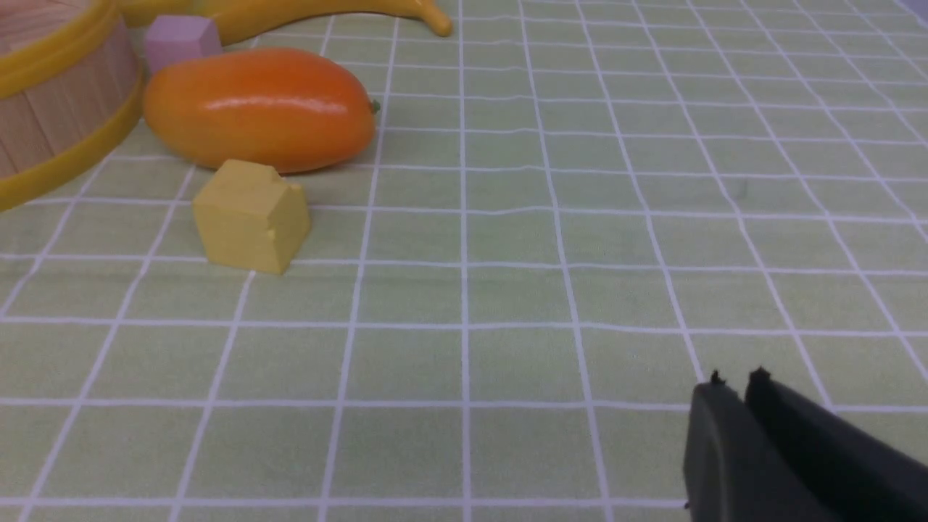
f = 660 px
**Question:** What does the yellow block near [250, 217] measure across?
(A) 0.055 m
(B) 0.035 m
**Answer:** (A)

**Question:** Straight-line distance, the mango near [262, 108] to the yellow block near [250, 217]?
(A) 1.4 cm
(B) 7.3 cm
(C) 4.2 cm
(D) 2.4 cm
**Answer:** (B)

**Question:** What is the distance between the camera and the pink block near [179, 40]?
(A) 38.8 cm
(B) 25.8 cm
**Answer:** (A)

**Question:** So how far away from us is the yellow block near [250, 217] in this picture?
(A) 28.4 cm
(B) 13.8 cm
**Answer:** (A)

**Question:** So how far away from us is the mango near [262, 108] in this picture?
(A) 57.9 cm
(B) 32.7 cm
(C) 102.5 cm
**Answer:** (B)

